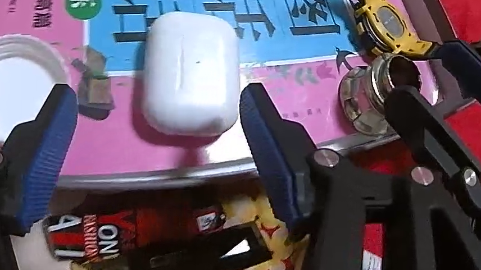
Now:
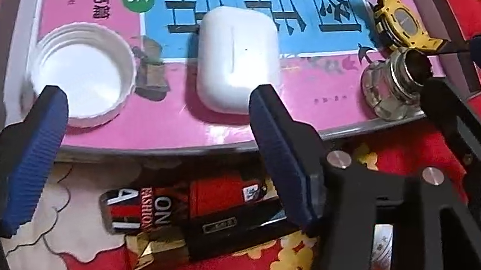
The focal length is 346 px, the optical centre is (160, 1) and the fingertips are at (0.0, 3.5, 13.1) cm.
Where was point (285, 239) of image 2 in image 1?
out of view
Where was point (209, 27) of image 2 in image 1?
[158, 36]
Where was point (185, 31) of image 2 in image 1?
[134, 40]
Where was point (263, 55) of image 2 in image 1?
[219, 67]
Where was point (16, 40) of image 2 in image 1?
out of view
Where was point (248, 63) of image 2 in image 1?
[201, 77]
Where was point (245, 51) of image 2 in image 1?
[197, 64]
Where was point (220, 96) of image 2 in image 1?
[167, 115]
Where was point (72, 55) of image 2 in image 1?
[8, 70]
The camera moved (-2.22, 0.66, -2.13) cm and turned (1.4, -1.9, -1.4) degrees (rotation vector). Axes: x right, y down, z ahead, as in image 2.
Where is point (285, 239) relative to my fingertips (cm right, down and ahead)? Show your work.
In image 1: out of view, so can't triangulate
Depth ≈ 14.1 cm
Right of the camera ≈ 6.6 cm
Down from the camera ≈ 12.5 cm
Offset = (right, down, depth) - fingertips = (6.6, 12.5, 14.1) - (0.0, 3.5, 13.1) = (6.6, 9.0, 1.0) cm
Is that point where the fingertips would close? no
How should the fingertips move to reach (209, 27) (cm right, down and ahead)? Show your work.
In image 1: (158, 36)
Lens distortion: small
Corrected for the turn = (158, 36) rotated by (-1.4, 1.9, 1.4) degrees = (169, 45)
Shift in x = 169 - 209 = -40 px
Pixels from centre = 169 - 160 = 9 px
Depth = (focal length · move right - pixels from centre · move ahead) / shift = (346 · (-2.22) - 9 · (-2.13)) / (-40) = (-768.12 - (-19.17)) / (-40) = -748.95 / (-40) = 18.7 cm
Right of the camera = (x - centre x) · depth / focal length = (209 - 160) · 18.7 / 346 = 2.6 cm
Down from the camera = (y - centre y) · depth / focal length = (27 - 1) · 18.7 / 346 = 1.4 cm
Offset = (right, down, depth) - fingertips = (2.6, 1.4, 18.7) - (0.0, 3.5, 13.1) = (2.6, -2.1, 5.6) cm
Is that point where the fingertips would close? no
